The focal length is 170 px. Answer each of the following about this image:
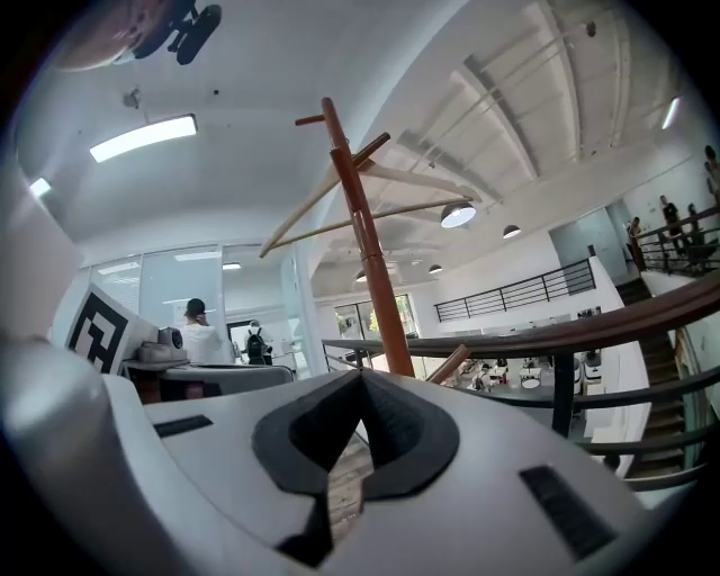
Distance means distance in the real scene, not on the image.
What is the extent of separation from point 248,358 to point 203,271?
1.78m

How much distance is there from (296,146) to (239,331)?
3519mm

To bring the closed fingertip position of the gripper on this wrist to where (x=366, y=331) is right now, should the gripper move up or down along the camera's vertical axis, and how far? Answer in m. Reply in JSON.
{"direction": "down", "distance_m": 1.461}

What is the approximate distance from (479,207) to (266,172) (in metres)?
5.04

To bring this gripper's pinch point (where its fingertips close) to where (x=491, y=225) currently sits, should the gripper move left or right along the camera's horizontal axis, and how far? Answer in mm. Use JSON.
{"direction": "right", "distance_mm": 3962}

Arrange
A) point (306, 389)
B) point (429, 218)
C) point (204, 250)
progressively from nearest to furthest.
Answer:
point (306, 389), point (204, 250), point (429, 218)

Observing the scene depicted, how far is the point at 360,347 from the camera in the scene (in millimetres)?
1357

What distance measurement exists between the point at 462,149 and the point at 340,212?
303.9 centimetres

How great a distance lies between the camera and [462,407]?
58 mm

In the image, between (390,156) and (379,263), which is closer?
(379,263)

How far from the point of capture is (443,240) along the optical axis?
5.65 meters

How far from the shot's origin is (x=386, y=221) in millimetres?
4169

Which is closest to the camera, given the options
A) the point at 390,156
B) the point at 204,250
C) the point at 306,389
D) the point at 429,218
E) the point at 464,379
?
the point at 306,389

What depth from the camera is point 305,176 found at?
7.938ft

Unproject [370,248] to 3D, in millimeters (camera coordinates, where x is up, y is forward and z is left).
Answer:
(55, 237, -12)

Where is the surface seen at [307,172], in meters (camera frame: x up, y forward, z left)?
(1.834, 2.376, 0.870)

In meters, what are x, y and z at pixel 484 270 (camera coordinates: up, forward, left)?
(0.544, 5.032, -4.136)

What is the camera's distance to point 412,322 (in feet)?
21.73

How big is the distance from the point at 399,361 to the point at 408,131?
3240mm

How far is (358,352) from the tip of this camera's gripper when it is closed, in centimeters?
143.4

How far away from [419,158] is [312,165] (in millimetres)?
1813

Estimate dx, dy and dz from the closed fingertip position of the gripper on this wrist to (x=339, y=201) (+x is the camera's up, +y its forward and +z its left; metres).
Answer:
(0.803, 1.304, 0.194)

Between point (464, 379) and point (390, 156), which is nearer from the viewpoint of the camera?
point (390, 156)

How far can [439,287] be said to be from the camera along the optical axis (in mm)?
6759

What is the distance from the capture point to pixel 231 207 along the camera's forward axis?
1.93m

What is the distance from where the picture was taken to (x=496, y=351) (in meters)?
0.43
